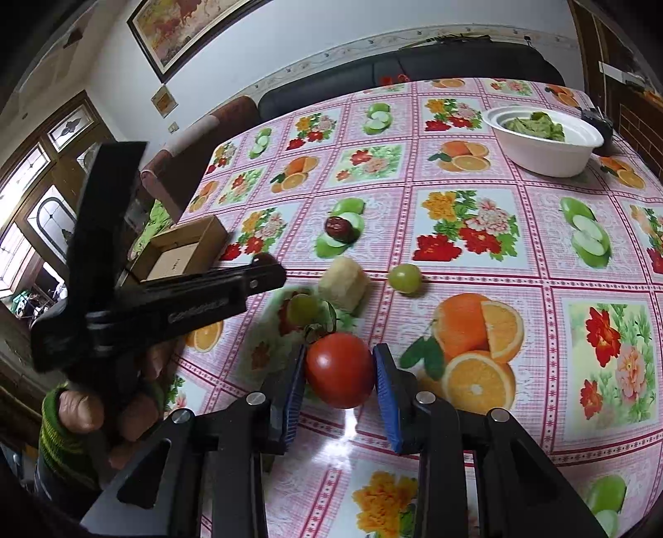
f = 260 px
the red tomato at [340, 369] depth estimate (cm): 10
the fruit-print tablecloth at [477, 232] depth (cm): 19
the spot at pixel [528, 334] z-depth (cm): 13
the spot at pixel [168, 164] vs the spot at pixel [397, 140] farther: spot at pixel [168, 164]
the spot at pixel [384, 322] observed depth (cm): 18
